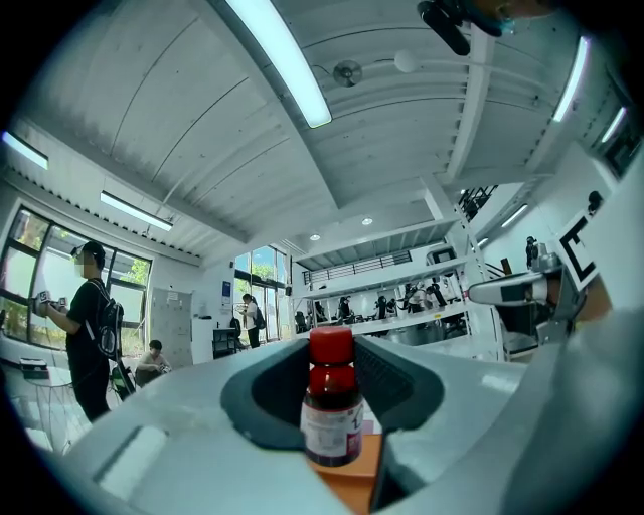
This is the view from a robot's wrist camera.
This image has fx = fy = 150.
1. Okay, the spot at pixel (276, 189) versus the spot at pixel (244, 260): which one's closer to the camera?
spot at pixel (276, 189)
2. Okay, the spot at pixel (209, 246) versus the spot at pixel (221, 213): which one's closer to the camera?
spot at pixel (221, 213)
3. Okay, the spot at pixel (207, 307) versus the spot at pixel (436, 138): which one's closer to the camera?
spot at pixel (436, 138)
4. Camera-to-spot at pixel (224, 306) range? Give it in feet. A rough figure will do.
12
